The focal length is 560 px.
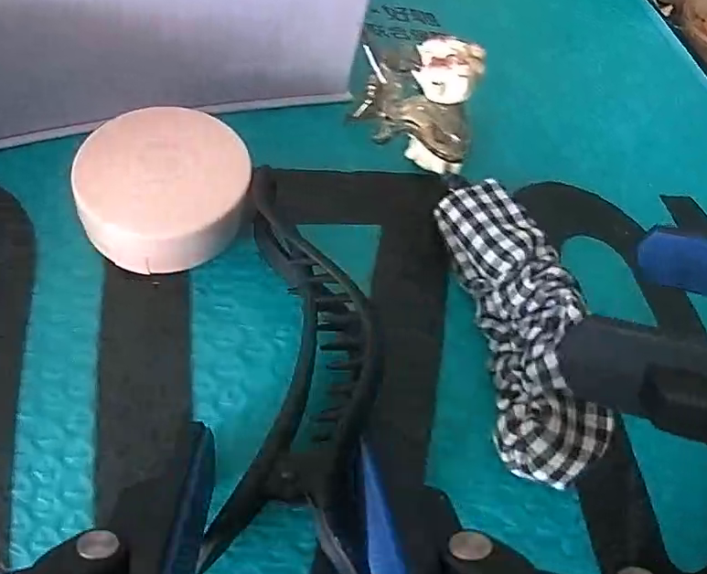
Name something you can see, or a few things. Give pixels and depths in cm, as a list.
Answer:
- white box (128, 81): 16.7 cm
- mat (521, 17): 29.8 cm
- pink tin (160, 200): 14.0 cm
- black clip (320, 337): 15.1 cm

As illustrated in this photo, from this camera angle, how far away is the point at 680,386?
91 mm

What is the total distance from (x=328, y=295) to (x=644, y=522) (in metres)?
0.116

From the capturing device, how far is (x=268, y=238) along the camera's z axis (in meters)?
0.156

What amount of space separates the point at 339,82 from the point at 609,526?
0.177 metres

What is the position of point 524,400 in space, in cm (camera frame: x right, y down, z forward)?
(4.4, 2.9, 13.7)

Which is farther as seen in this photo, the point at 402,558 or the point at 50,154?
the point at 50,154

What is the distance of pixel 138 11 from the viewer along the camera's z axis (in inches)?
5.77

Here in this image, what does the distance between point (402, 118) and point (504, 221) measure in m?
0.050

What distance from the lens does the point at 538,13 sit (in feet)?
1.012

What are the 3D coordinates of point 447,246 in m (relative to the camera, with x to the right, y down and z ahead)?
(0.030, -0.013, 0.175)

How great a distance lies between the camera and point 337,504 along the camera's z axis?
0.120 metres

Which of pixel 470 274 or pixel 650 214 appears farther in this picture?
pixel 650 214

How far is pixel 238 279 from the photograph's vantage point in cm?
15.7

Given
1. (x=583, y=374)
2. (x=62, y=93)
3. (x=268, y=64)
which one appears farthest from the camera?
(x=268, y=64)

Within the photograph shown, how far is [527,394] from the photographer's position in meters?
0.137

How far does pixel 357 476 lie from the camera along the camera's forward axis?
12.2cm
